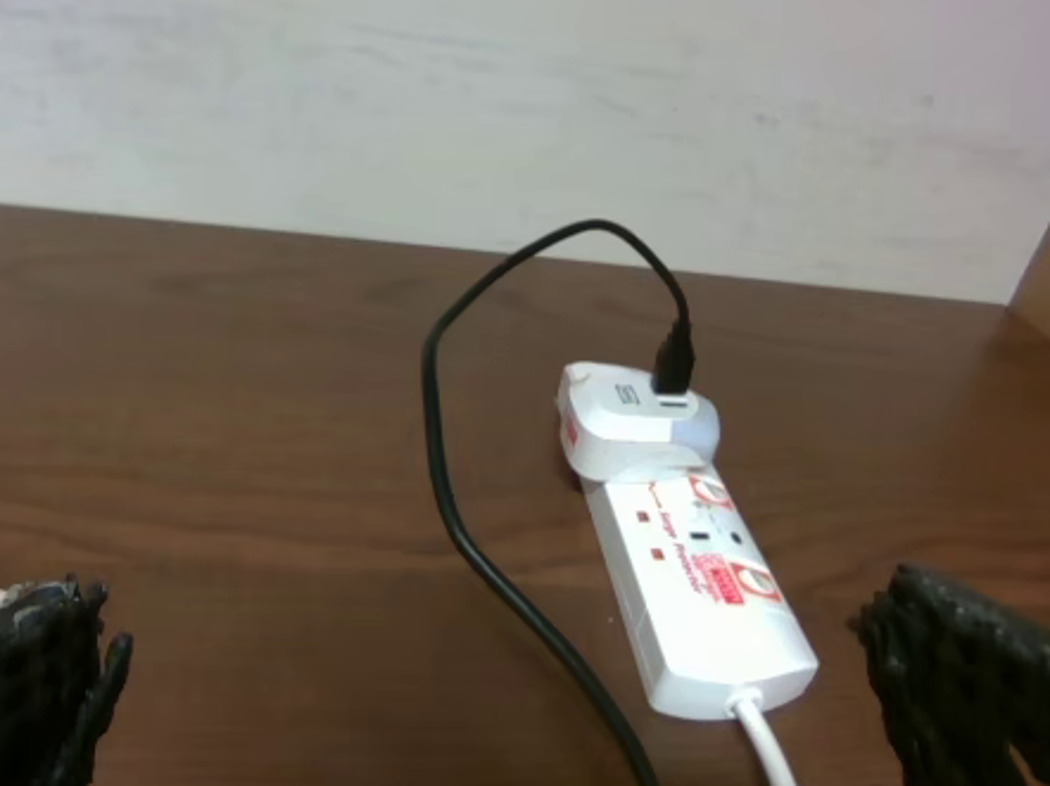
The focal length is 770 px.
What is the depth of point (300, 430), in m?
0.386
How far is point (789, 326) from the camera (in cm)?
57.0
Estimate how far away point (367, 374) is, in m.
0.439
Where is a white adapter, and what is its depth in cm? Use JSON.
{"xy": [728, 663], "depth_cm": 26.7}
